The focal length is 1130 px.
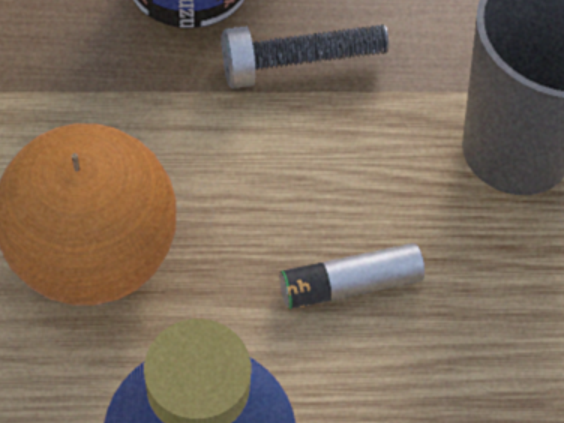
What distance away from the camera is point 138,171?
48.0 centimetres

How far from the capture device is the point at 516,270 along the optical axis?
54.3cm

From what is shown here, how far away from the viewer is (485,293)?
53.6 centimetres

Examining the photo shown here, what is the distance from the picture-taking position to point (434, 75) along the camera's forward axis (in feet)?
1.969

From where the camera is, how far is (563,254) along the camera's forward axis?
0.549m

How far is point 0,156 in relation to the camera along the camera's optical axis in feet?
1.840

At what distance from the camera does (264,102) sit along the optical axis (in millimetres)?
585

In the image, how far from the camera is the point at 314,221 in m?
0.551

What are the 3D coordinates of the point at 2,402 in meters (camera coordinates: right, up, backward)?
(-0.124, -0.085, -0.496)

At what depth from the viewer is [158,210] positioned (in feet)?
1.585
